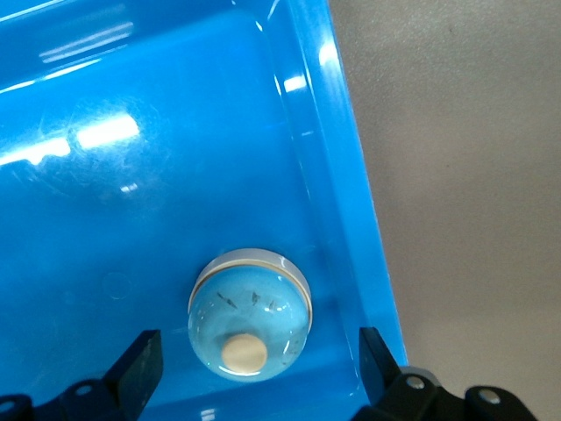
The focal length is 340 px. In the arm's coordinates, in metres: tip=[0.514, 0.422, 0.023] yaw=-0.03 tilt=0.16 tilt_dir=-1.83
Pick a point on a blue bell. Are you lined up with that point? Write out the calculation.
Blue bell: at (249, 316)
Spot straight below the gripper: (260, 335)
Gap right in the picture: about -0.004 m
Gap up in the picture: about 0.020 m
Picture right, in the arm's axes = (cos(yaw), sin(yaw)) = (cos(-0.03), sin(-0.03)) = (1.000, -0.030)
Picture up, in the arm's axes = (-sin(yaw), cos(yaw)) = (0.030, 1.000)
Move = gap right * picture right + gap up * picture up = -0.004 * (1.000, -0.030) + 0.020 * (0.030, 1.000) = (-0.003, 0.020) m
Goal = tip + move = (0.514, 0.422) + (-0.003, 0.020) = (0.511, 0.442) m
Length of the move = sqrt((-0.003)^2 + 0.020^2) = 0.02022 m
Lined up (within 0.02 m)? 0.02022 >= 0.02, so no
